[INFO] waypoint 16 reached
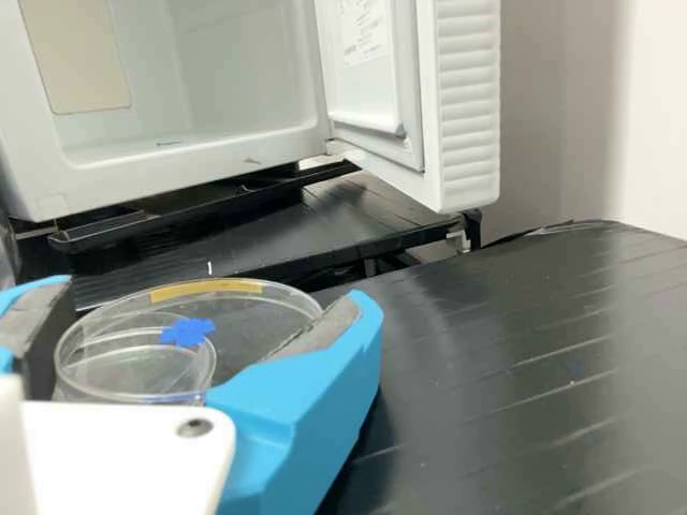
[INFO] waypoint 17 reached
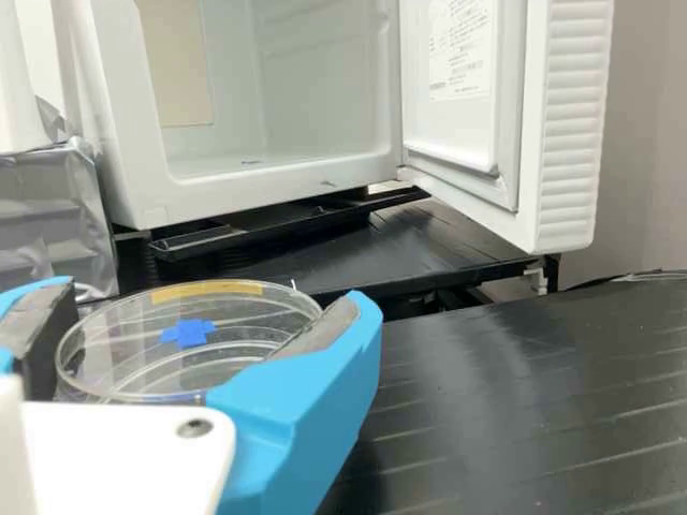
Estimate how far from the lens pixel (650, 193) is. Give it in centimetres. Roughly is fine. 33 centimeters
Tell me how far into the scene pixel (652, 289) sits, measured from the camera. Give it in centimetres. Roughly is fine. 28 centimeters
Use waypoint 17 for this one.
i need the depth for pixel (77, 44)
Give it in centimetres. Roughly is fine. 37 centimeters
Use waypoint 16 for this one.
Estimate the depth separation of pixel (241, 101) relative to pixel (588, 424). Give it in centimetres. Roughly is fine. 48 centimeters
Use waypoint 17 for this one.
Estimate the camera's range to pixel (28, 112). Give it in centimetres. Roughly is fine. 34 centimeters
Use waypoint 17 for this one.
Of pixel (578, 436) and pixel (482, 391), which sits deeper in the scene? pixel (482, 391)
